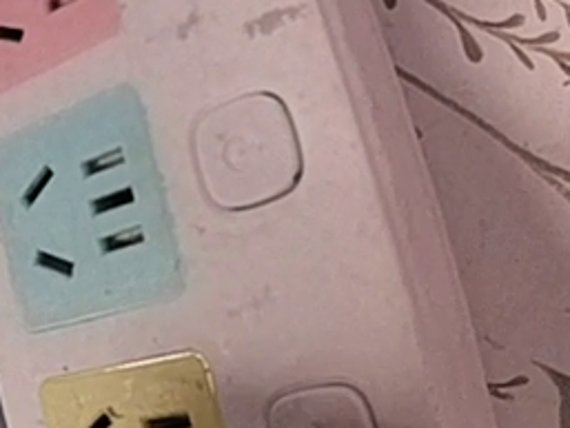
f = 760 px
The estimated depth of the spot at pixel 551,269 from the camera is 0.118 meters.
The spot at pixel 497,296 is at a depth of 0.121 meters.
A straight line from the spot at pixel 123,276 to the spot at pixel 531,393 would be 0.069 meters long.
The depth of the spot at pixel 131,225 is 0.113 meters.
Relative to the camera, the spot at pixel 218,85 sits at a depth of 0.107 meters.
Along the camera's viewing axis, the spot at pixel 531,393 is 0.119 meters out.
The range from the camera to the spot at pixel 398,65 is 0.127 meters.
The direct distance between the spot at pixel 131,225 and the spot at pixel 551,269 works out to 0.067 meters.
